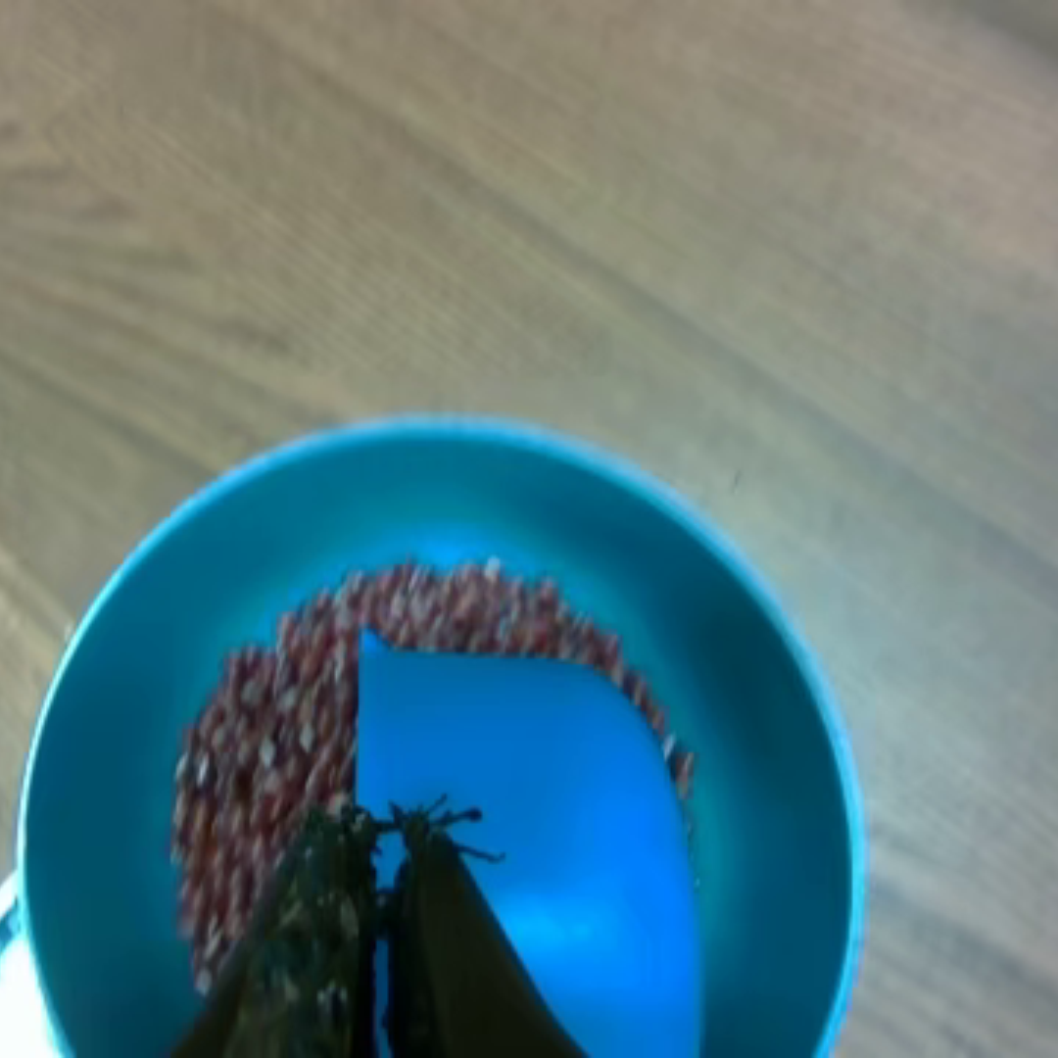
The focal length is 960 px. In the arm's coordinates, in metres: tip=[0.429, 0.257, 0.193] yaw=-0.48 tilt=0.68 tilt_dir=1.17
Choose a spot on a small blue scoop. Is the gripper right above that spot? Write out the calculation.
Small blue scoop: at (512, 736)
Where the gripper would land: (446, 803)
Error right in the picture: about 0.014 m
Error up in the picture: about 0.015 m
Picture right, in the arm's axes = (cos(yaw), sin(yaw)) = (cos(-0.48), sin(-0.48)) = (0.887, -0.462)
Picture up, in the arm's axes = (-sin(yaw), cos(yaw)) = (0.462, 0.887)
Move = error right * picture right + error up * picture up = 0.014 * (0.887, -0.462) + 0.015 * (0.462, 0.887) = (0.019, 0.007) m
Target = tip + move = (0.429, 0.257) + (0.019, 0.007) = (0.448, 0.264) m
Length of the move = sqrt(0.019^2 + 0.007^2) = 0.02025 m
Lined up (within 0.02 m)? 0.02025 >= 0.02, so no
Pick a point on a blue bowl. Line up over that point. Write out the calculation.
Blue bowl: at (436, 489)
Where the gripper would land: (446, 803)
Error right in the picture: about 0.000 m
Error up in the picture: about 0.076 m
Picture right, in the arm's axes = (cos(yaw), sin(yaw)) = (cos(-0.48), sin(-0.48)) = (0.887, -0.462)
Picture up, in the arm's axes = (-sin(yaw), cos(yaw)) = (0.462, 0.887)
Move = error right * picture right + error up * picture up = 0.000 * (0.887, -0.462) + 0.076 * (0.462, 0.887) = (0.035, 0.067) m
Target = tip + move = (0.429, 0.257) + (0.035, 0.067) = (0.464, 0.324) m
Length of the move = sqrt(0.035^2 + 0.067^2) = 0.076 m
Lined up already (within 0.02 m)? 0.076 >= 0.02, so no
